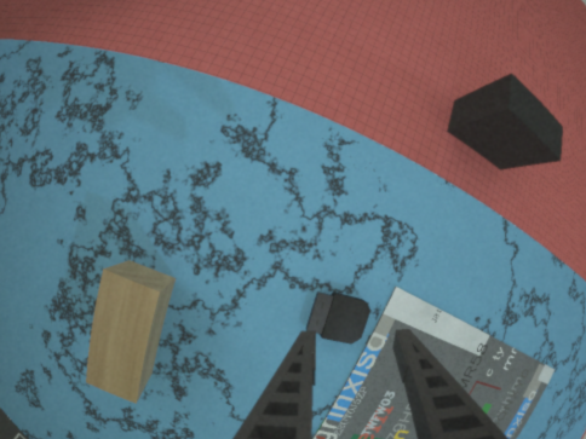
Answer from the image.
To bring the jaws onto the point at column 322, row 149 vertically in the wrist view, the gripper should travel 5.5 cm up.
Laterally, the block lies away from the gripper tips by 10.9 cm to the left.
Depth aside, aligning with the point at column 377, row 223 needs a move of 2.5 cm to the right and 0.7 cm up.
